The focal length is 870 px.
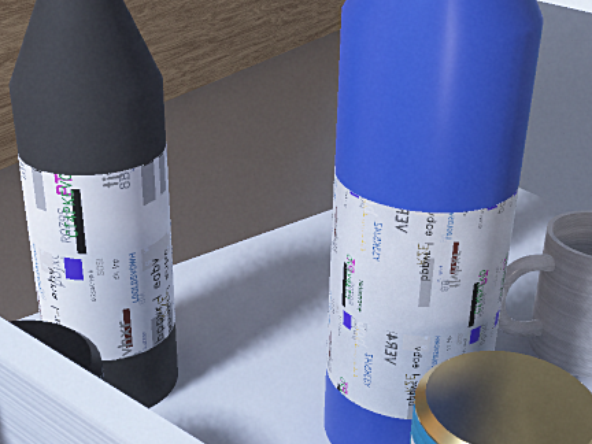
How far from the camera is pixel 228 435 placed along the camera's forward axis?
0.48m

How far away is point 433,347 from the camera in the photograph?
16.22 inches

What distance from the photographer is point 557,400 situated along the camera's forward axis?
0.34m

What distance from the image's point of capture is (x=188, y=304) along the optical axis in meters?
0.59

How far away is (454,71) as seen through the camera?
35.1 cm

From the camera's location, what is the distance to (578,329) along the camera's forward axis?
0.52 metres

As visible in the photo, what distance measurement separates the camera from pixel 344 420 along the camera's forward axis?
454 millimetres

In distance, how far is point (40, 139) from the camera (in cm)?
41.5

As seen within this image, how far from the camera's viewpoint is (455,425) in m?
0.32
